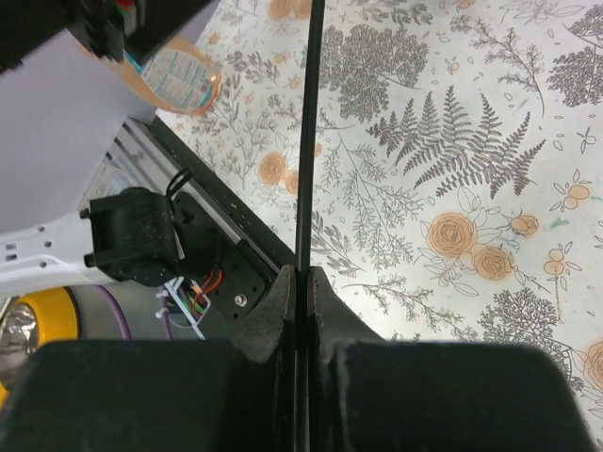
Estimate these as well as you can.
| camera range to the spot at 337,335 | 8.0 cm. |
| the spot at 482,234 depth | 31.0 cm. |
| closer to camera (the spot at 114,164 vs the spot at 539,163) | The spot at 539,163. |
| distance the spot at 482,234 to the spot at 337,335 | 27.2 cm. |
